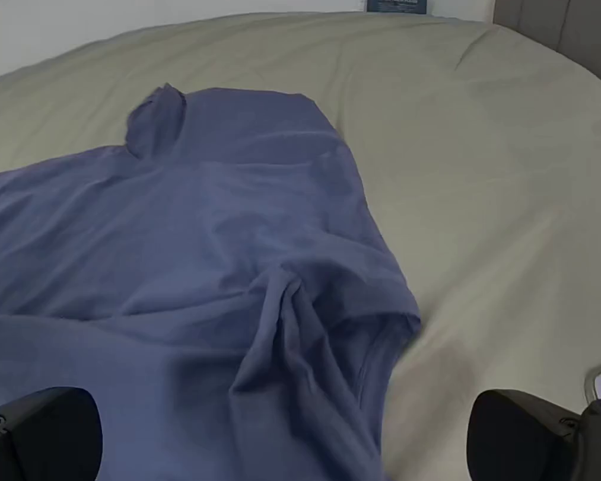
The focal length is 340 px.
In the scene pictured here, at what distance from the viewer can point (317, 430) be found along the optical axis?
14.0 cm

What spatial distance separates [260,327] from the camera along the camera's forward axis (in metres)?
0.167

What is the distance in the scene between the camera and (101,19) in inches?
29.18

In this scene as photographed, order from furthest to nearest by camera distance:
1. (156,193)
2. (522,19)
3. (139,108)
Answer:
(522,19) → (139,108) → (156,193)

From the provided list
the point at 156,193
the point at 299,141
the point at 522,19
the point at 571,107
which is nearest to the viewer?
the point at 156,193

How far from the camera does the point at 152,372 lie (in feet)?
0.509

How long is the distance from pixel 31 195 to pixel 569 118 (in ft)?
1.978

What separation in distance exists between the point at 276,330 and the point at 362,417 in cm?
6.1

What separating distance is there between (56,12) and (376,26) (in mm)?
946

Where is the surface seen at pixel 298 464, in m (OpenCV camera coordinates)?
(0.000, 0.099, 0.129)

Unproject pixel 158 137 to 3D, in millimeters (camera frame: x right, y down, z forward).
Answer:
(-133, -97, 287)

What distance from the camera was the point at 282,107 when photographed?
307 mm

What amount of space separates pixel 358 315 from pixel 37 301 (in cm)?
21.5

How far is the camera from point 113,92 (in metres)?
0.417

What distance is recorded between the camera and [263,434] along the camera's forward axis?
13.6 centimetres

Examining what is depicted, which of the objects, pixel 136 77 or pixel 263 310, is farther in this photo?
pixel 136 77

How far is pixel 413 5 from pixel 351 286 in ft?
3.101

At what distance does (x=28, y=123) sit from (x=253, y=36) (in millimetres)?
419

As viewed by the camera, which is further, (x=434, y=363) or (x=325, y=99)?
(x=325, y=99)

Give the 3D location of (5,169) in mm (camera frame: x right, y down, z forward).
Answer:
(-376, -89, 313)

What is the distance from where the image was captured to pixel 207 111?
301 millimetres

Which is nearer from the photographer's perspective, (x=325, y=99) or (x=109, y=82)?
(x=325, y=99)

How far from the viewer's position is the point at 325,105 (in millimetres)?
343
